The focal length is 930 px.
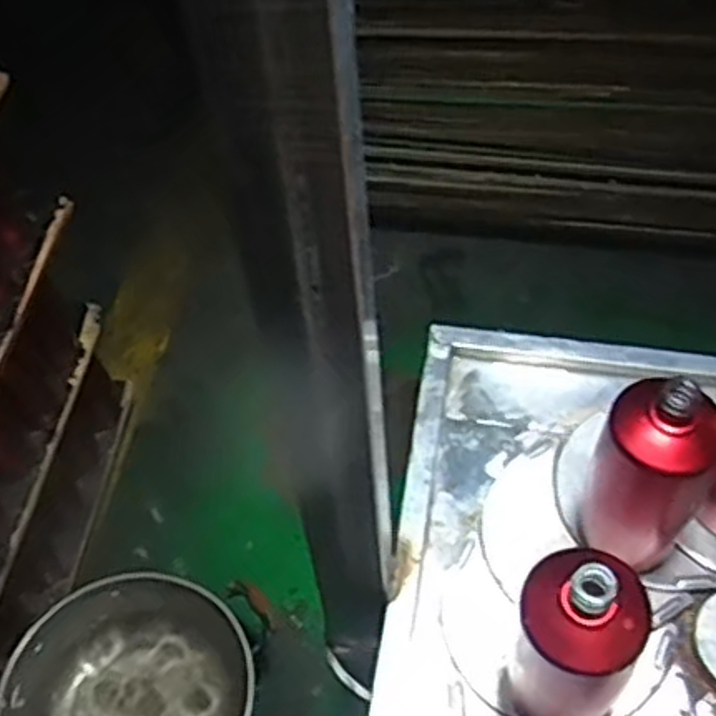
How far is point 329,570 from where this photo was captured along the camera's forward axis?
4.600 feet

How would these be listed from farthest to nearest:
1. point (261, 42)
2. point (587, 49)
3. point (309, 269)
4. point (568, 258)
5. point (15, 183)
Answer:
1. point (568, 258)
2. point (587, 49)
3. point (15, 183)
4. point (309, 269)
5. point (261, 42)

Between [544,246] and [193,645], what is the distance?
3.336 ft

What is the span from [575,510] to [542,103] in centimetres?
97.8

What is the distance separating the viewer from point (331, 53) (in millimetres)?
341

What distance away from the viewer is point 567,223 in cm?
176.6

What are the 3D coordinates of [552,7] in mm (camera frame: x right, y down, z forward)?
(299, -539, 1425)

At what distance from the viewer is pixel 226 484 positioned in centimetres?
161.9

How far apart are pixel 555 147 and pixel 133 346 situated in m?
0.862

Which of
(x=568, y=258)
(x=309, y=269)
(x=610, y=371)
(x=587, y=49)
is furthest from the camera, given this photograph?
(x=568, y=258)

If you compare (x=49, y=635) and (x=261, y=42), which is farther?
(x=49, y=635)

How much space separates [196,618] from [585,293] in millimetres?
1079

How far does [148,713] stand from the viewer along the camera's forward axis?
1.255 m

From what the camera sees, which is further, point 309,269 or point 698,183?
point 698,183

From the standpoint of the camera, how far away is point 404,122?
1610mm

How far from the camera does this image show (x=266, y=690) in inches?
57.57

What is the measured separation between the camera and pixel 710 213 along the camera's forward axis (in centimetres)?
170.2

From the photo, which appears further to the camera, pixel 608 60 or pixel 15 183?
pixel 608 60

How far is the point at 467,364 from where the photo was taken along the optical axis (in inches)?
34.21

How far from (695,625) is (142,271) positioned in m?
1.221

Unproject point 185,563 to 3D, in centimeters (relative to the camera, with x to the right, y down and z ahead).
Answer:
(-31.3, 37.4, 168.2)

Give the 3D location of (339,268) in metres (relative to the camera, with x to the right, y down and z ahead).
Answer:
(-0.008, -0.042, 0.430)

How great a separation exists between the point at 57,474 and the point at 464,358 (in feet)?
2.605
